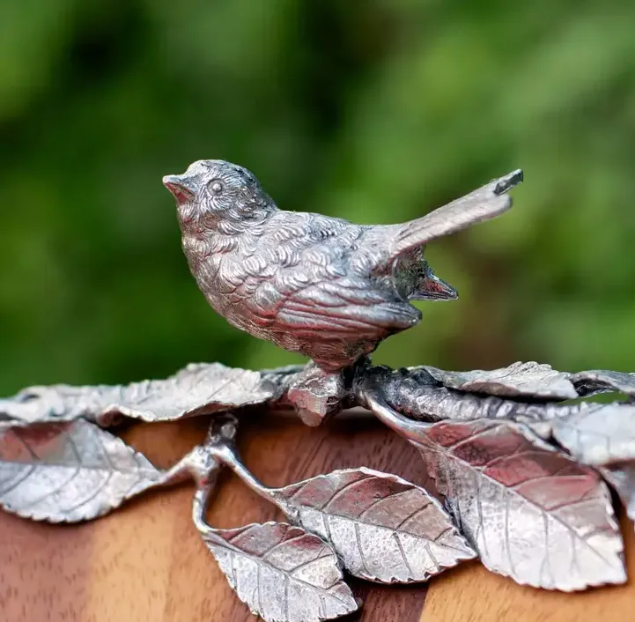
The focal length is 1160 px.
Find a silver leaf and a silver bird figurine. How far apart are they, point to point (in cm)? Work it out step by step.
Silver leaf: pixel (520, 500), depth: about 16.0 cm
Silver bird figurine: pixel (313, 263), depth: about 16.9 cm
Difference in the image plane: about 4.4 cm
Depth difference = 16.9 - 16.0 = 0.9 cm
Distance = sqrt(difference in the image plane^2 + depth difference^2) = sqrt(4.4^2 + 0.9^2) = 4.5 cm
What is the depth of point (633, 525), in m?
0.155
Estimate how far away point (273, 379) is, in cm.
19.1
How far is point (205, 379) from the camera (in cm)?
19.8
